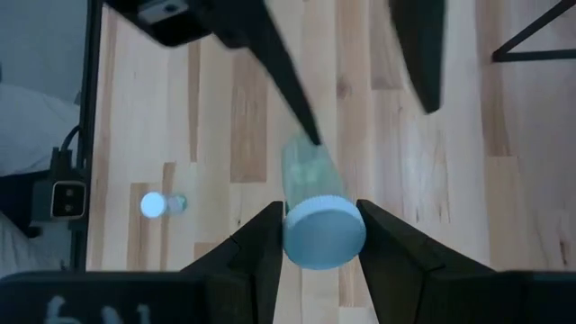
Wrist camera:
the teal cylindrical medicine bottle seen at (312, 188) distance from the spot at pixel (53, 73) (millimetres) ... 468
depth of the teal cylindrical medicine bottle seen at (312, 188) (millimetres) ... 97
the spot at pixel (27, 15) camera distance (millimetres) ... 419
the spot at pixel (261, 250) distance from lens (millimetres) ... 68
depth reading for the spot at pixel (53, 73) (millimetres) ... 397
the spot at pixel (202, 283) camera distance (millimetres) ... 36
the spot at pixel (261, 250) → the spot at pixel (499, 208) length (millimetres) ... 374
true distance the spot at pixel (526, 45) to the spot at pixel (202, 283) (millimetres) ... 469
